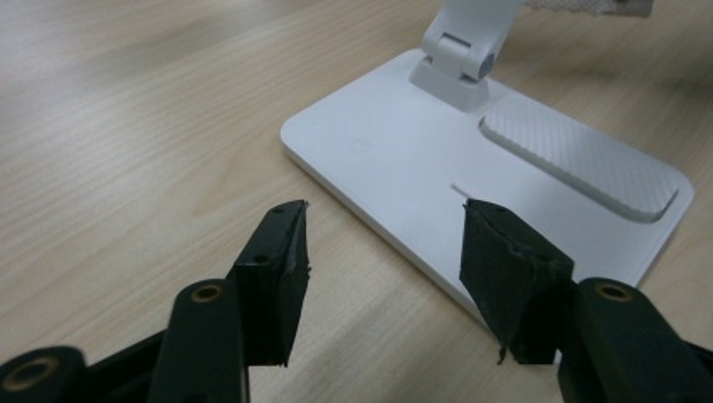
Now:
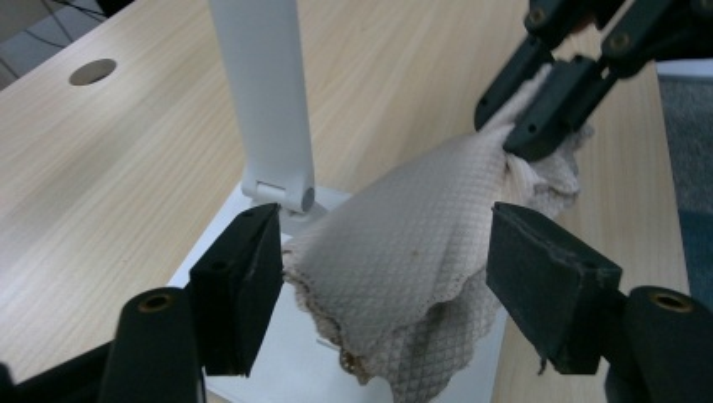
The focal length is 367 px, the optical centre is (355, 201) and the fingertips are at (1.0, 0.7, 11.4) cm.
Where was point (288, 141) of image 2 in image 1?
out of view
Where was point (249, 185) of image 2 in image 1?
[433, 35]
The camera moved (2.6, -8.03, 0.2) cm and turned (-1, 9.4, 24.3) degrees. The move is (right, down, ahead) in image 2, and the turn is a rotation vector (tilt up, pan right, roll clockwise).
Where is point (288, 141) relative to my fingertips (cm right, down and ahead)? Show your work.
In image 1: out of view, so can't triangulate
Estimated depth ≈ 17.3 cm
Right of the camera = (x − centre x) × depth ÷ focal length = (288 − 355) × 17.3 ÷ 367 = -3.2 cm
Down from the camera = (y − centre y) × depth ÷ focal length = (141 − 201) × 17.3 ÷ 367 = -2.8 cm
Offset = (right, down, depth) − fingertips = (-3.2, -2.8, 17.3) − (1.0, 0.7, 11.4) = (-4.2, -3.5, 5.9) cm
Between the fingers? no
